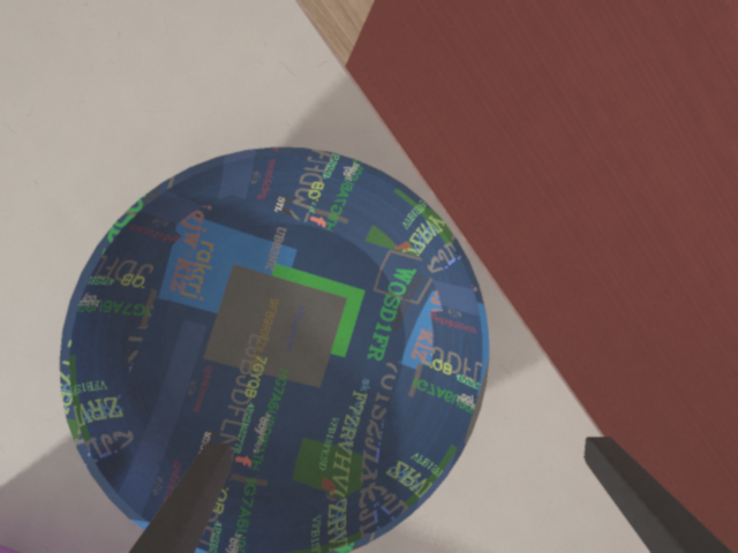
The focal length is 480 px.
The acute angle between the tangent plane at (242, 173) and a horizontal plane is 65 degrees.
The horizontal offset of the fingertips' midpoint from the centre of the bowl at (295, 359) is 3.1cm.
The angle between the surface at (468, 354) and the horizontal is 68 degrees.
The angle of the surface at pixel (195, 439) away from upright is 50 degrees.
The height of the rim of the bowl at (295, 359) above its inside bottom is 3.1cm.
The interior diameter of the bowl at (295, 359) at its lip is 13.8cm.
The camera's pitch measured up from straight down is 13 degrees.
